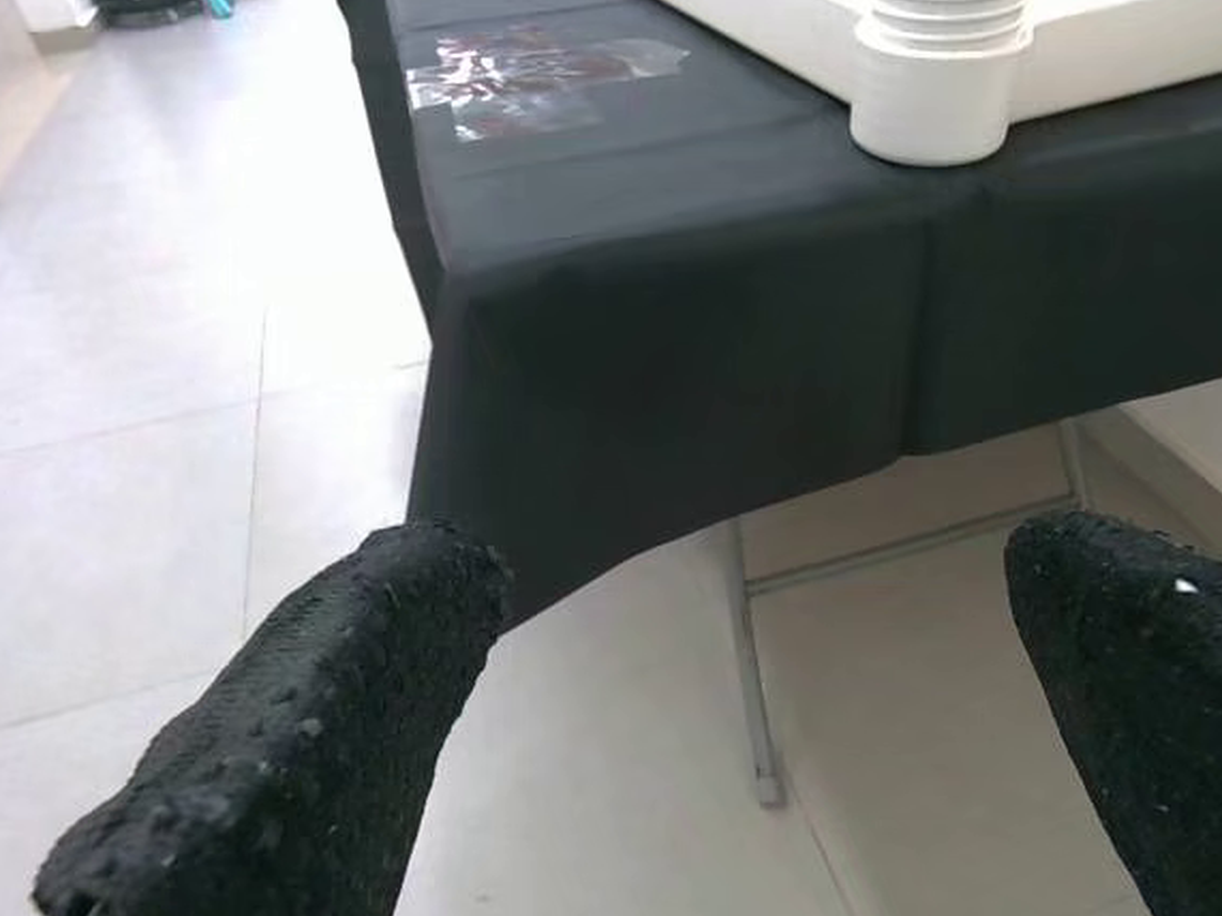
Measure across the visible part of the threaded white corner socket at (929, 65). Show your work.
True size ≈ 5.1 cm
Opposite edges: (857, 65), (1017, 65)
Apparent size = 1017 - 857 = 160 px
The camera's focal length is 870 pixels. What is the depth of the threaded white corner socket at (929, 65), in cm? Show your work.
Depth = focal length × true size / apparent size = 870 × 5.1 / 160 = 27.7 cm
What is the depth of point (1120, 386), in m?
0.338
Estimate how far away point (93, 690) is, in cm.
102.5
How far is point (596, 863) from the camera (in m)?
0.851
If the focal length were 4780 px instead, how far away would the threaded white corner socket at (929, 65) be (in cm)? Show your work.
Depth = focal length × true size / apparent size = 4780 × 5.1 / 160 = 152.4 cm
